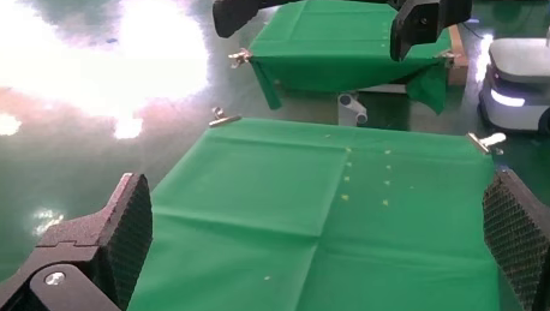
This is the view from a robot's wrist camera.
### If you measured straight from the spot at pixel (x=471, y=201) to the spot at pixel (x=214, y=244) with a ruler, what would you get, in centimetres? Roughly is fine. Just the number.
48

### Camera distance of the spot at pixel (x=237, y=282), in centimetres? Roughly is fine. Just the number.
79

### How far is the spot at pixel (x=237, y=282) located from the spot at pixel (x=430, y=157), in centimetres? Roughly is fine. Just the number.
51

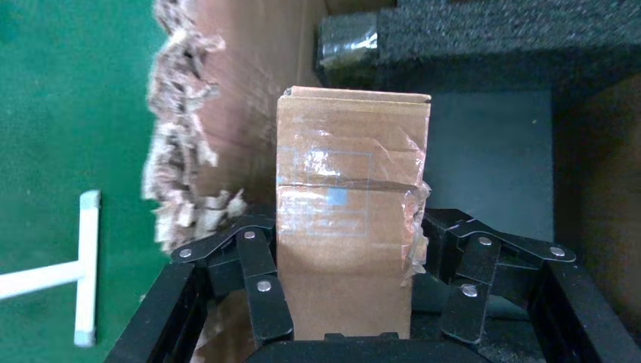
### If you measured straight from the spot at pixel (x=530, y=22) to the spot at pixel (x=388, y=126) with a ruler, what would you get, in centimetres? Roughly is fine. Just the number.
21

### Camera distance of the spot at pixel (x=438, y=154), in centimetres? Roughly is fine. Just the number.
39

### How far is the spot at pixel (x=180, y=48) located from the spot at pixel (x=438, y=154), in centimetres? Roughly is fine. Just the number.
32

